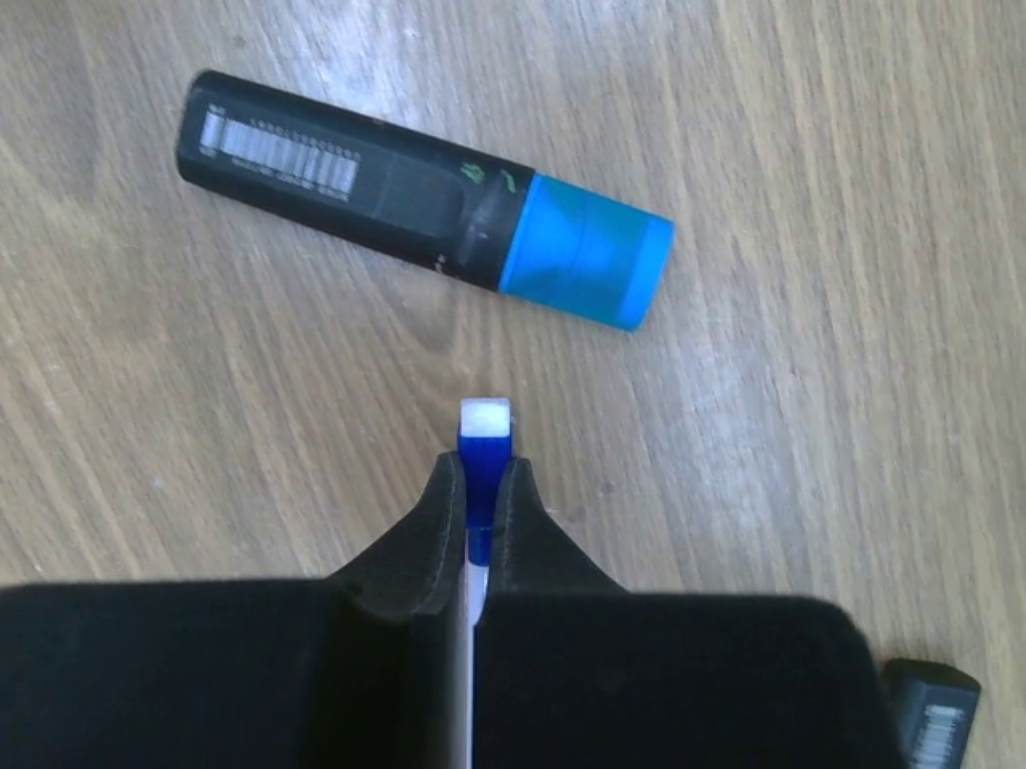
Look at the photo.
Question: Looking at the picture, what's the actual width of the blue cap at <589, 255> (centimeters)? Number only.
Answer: 3.2

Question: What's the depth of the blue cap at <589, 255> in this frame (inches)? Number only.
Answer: 5.2

